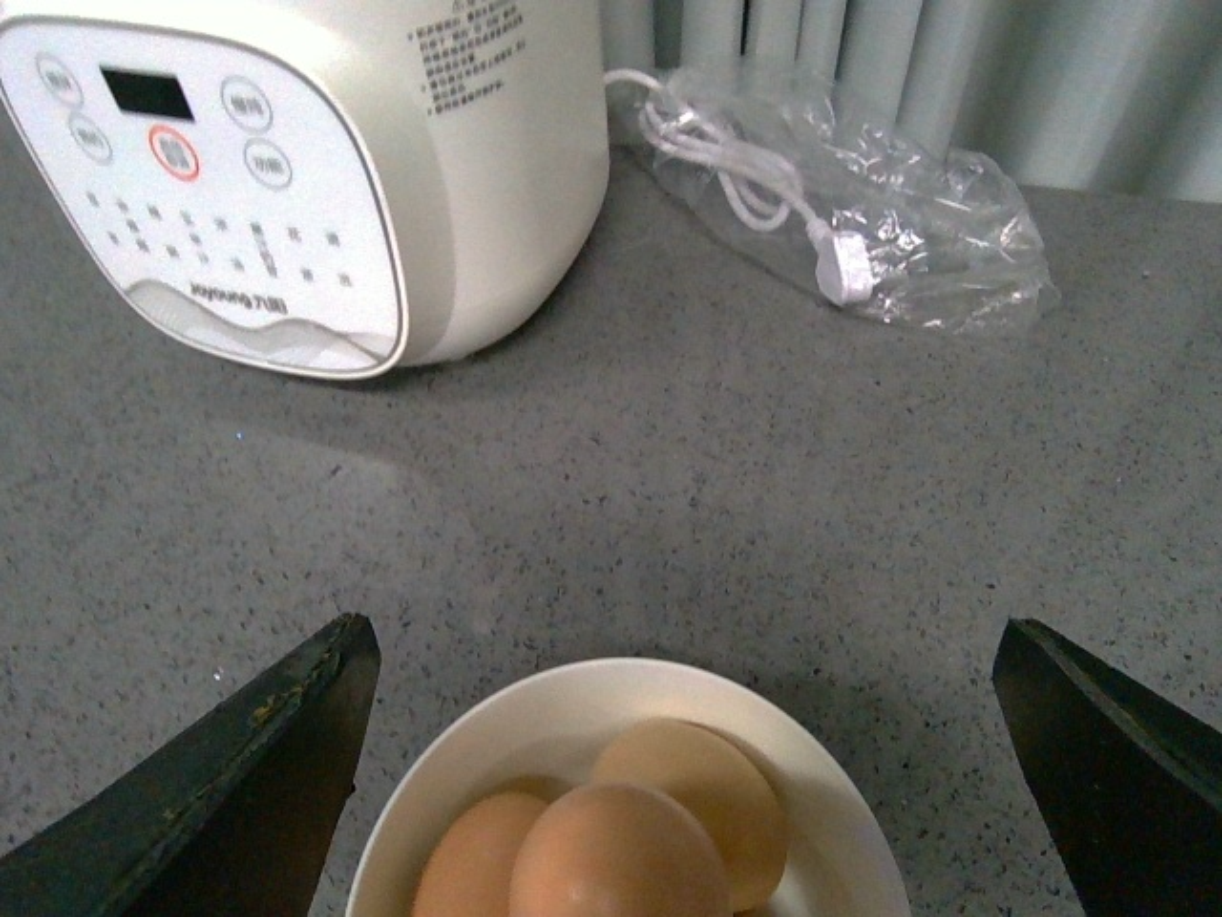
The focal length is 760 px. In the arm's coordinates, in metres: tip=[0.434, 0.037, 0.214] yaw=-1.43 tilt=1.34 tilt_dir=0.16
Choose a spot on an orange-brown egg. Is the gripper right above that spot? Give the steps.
Orange-brown egg: pixel (464, 883)
Where the gripper would land: (671, 810)
Error right in the image ~ -0.044 m
Error up in the image ~ 0.000 m
Image right, in the arm's axes = (cos(yaw), sin(yaw)) = (cos(-1.43), sin(-1.43)) = (0.140, -0.990)
Image up, in the arm's axes = (-sin(yaw), cos(yaw)) = (0.990, 0.140)
Move = error right * image right + error up * image up = -0.044 * (0.140, -0.990) + 0.000 * (0.990, 0.140) = (-0.006, 0.044) m
New position = tip + move = (0.434, 0.037) + (-0.006, 0.044) = (0.428, 0.081) m
Length of the move = sqrt((-0.006)**2 + 0.044**2) = 0.044 m
Lined up (within 0.02 m)? 0.044 >= 0.02, so no
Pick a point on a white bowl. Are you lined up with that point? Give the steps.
White bowl: pixel (548, 725)
Where the gripper would land: (671, 810)
Error right in the image ~ -0.030 m
Error up in the image ~ 0.040 m
Image right, in the arm's axes = (cos(yaw), sin(yaw)) = (cos(-1.43), sin(-1.43)) = (0.140, -0.990)
Image up, in the arm's axes = (-sin(yaw), cos(yaw)) = (0.990, 0.140)
Move = error right * image right + error up * image up = -0.030 * (0.140, -0.990) + 0.040 * (0.990, 0.140) = (0.035, 0.035) m
New position = tip + move = (0.434, 0.037) + (0.035, 0.035) = (0.469, 0.072) m
Length of the move = sqrt(0.035**2 + 0.035**2) = 0.049 m
Lined up (within 0.02 m)? 0.049 >= 0.02, so no
